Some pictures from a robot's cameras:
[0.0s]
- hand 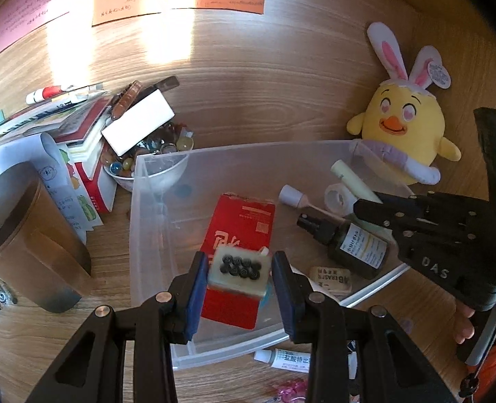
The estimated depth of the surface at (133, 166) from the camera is 19.0 cm.
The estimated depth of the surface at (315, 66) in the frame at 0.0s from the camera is 25.7 cm.
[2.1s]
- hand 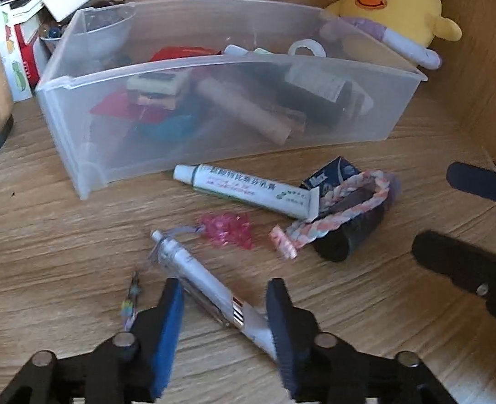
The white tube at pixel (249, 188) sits 15.4 cm from the camera.
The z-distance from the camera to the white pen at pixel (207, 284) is 12.0 cm.
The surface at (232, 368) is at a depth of 10.6 cm.
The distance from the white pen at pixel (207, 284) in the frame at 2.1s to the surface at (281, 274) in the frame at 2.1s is 4.0 cm.
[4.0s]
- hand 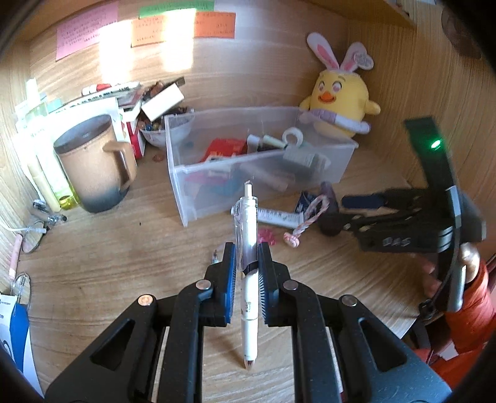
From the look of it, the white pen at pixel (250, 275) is 11.1 cm from the camera.
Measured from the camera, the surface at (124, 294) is 14.0 cm away.
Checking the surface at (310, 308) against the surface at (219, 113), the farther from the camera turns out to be the surface at (219, 113).
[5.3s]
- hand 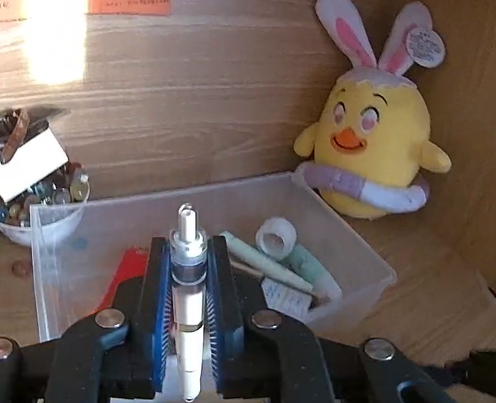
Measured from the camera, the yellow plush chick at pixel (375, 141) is 38.2 cm away.
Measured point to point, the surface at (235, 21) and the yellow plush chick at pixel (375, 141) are 20.2 cm apart.
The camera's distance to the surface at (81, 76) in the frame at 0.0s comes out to 16.2 cm.
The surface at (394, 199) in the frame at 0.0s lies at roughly 15.2 cm from the camera.
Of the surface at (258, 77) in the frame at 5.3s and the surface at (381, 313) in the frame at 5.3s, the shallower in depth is the surface at (381, 313) in the frame at 5.3s.
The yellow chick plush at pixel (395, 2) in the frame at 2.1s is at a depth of 24.5 cm.
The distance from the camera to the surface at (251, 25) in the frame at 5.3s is 37.4 cm.
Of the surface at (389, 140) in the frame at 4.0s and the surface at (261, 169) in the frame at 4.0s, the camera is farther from the surface at (389, 140) in the frame at 4.0s.
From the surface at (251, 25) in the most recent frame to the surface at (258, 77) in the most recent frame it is 6.5 cm.
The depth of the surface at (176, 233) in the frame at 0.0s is 20.3 cm.
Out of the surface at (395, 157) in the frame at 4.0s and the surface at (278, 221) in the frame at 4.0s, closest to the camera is the surface at (278, 221) in the frame at 4.0s.
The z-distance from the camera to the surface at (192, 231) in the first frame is 20.7 cm.
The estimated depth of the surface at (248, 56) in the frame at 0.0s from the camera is 22.6 cm.
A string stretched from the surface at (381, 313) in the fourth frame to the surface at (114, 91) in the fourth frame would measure 35.2 cm.
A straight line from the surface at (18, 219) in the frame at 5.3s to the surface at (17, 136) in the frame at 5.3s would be 7.7 cm long.
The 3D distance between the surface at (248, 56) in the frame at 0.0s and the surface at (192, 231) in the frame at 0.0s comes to 22.7 cm.
